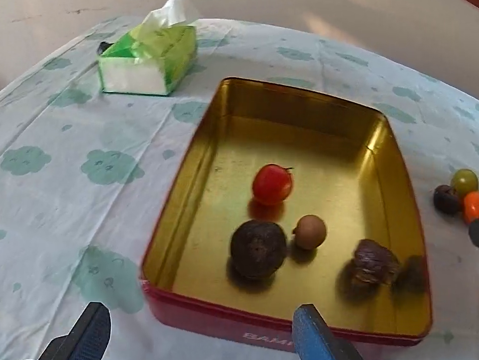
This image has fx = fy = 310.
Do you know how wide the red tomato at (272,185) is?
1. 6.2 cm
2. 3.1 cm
2
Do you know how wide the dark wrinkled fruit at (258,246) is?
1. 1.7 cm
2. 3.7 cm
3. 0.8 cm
2
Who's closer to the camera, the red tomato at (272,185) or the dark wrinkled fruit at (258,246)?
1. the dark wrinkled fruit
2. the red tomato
1
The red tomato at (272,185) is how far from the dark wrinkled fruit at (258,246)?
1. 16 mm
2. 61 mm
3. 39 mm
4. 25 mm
2
